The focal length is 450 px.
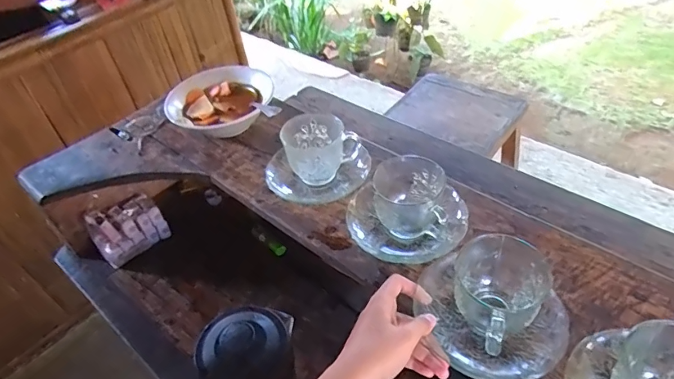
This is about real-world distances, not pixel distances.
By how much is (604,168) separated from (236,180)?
1986mm

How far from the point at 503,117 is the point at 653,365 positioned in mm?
831

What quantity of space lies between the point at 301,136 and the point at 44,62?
36.33 inches

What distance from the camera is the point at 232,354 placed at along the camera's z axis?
40.7cm

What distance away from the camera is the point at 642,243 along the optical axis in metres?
0.667

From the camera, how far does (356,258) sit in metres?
0.518

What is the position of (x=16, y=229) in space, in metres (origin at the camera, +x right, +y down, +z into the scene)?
(-0.981, 0.123, 1.366)

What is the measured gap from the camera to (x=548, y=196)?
77.8cm

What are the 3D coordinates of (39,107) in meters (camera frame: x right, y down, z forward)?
(-0.792, -0.218, 1.188)

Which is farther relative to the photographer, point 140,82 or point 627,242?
point 140,82

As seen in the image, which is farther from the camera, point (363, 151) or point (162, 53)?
point (162, 53)

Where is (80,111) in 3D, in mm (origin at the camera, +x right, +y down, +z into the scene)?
(-753, -229, 1314)

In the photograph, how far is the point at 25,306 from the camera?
147.9 cm

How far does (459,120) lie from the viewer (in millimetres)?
1149

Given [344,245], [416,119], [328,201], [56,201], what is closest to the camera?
[344,245]

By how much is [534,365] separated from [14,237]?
152.1 centimetres

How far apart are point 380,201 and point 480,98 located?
844 millimetres

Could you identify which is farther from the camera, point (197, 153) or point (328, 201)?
point (197, 153)

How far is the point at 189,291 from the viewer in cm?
67.9

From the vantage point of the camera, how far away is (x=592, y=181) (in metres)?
1.964

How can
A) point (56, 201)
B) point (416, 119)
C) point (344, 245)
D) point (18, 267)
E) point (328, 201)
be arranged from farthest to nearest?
point (18, 267) → point (416, 119) → point (56, 201) → point (328, 201) → point (344, 245)

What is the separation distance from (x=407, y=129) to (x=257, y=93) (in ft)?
1.084

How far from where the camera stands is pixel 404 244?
0.527m
